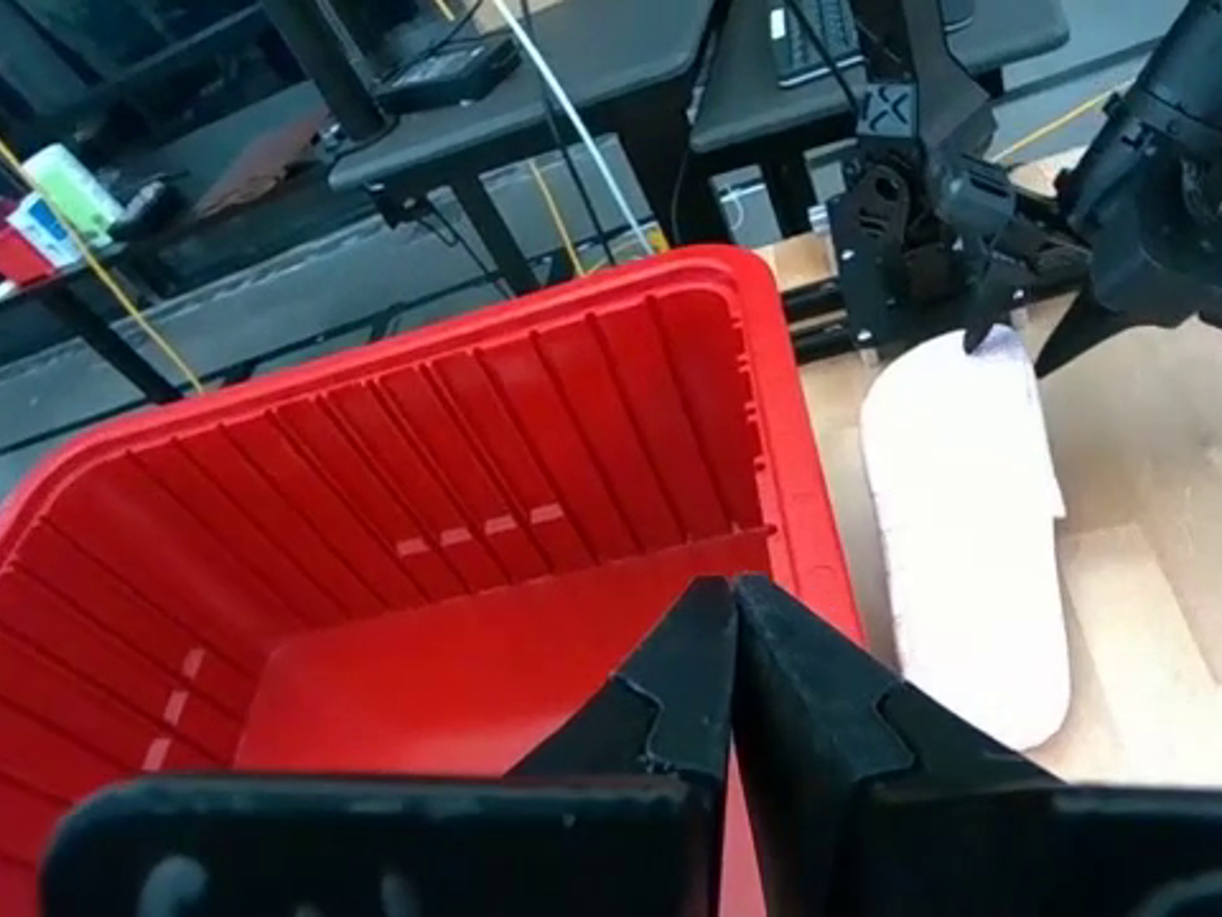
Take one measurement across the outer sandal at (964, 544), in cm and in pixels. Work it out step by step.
Physical size ≈ 8.3 cm
Edges: (885, 558), (1054, 530)
Size in the image = √((1054 - 885)² + (558 - 530)²) = 171 px
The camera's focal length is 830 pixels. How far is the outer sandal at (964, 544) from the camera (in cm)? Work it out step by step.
Distance from the camera = focal length × physical size / size in the image = 830 × 8.3 / 171 = 40.3 cm
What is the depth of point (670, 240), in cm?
97.8
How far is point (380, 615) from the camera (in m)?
0.599
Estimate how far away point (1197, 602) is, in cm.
41.4
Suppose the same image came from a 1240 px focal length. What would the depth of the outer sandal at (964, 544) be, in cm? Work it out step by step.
Distance from the camera = focal length × physical size / size in the image = 1240 × 8.3 / 171 = 60.2 cm
